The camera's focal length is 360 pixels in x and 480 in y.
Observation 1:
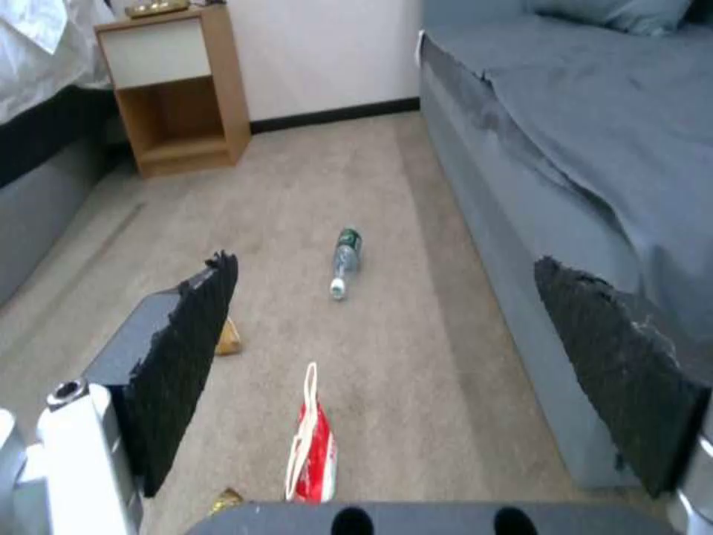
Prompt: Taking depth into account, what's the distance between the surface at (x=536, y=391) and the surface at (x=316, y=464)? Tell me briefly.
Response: Estimated: 0.37 m.

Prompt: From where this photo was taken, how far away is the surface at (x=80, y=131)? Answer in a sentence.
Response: Its depth is about 1.30 m.

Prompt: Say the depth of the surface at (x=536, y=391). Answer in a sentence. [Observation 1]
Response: That's 0.59 m.

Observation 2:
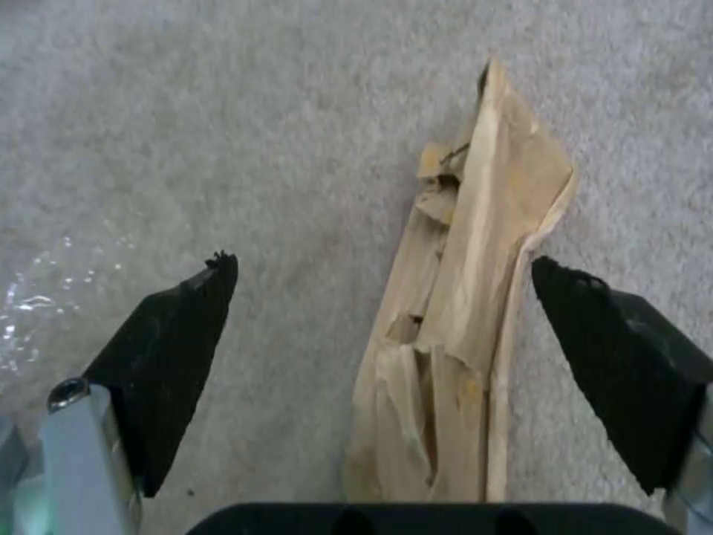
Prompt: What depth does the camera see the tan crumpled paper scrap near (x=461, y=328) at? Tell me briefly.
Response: About 0.12 m from the camera.

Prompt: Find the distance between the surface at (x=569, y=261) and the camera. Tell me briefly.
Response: Maybe 0.20 m.

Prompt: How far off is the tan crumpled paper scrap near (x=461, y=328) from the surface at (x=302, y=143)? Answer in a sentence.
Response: I'd say 0.13 m.

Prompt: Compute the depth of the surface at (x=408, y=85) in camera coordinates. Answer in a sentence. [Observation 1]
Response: The camera is 1.71 m from the surface at (x=408, y=85).

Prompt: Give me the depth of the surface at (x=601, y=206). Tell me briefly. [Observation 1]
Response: 0.38 m, roughly.

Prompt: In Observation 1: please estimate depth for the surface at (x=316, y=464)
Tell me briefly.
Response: 0.53 m.

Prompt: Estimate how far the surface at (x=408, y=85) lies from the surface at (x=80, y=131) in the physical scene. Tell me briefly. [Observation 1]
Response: Around 1.35 m.

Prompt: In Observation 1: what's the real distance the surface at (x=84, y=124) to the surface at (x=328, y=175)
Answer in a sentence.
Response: I'd say 0.91 m.

